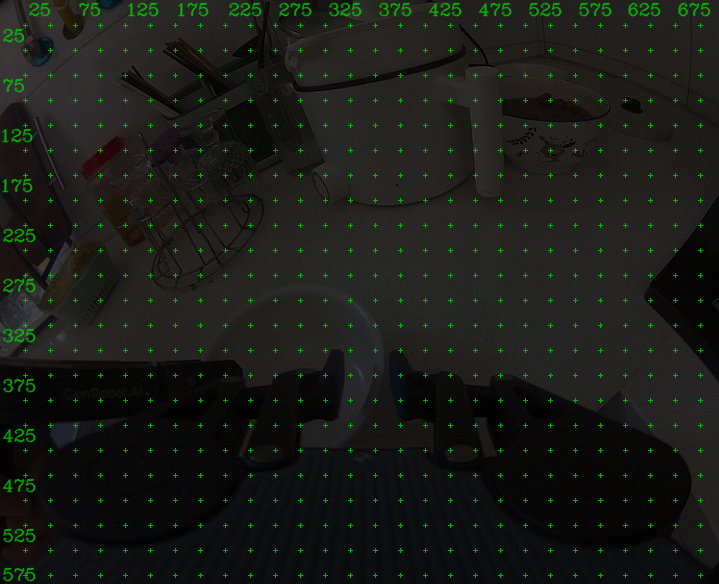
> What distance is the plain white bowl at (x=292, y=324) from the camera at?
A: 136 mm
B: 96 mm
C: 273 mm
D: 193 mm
D
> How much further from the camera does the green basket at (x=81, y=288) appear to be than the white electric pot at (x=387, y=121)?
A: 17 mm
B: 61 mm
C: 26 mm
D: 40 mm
B
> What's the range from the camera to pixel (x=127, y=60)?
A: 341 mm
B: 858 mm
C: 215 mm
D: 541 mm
A
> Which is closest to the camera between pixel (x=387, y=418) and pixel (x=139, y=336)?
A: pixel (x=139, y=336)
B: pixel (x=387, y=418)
B
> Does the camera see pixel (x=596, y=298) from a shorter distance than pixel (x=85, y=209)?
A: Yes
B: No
A
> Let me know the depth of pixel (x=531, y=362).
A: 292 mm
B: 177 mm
B
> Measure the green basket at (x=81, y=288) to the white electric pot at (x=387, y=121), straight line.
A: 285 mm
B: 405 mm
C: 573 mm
B
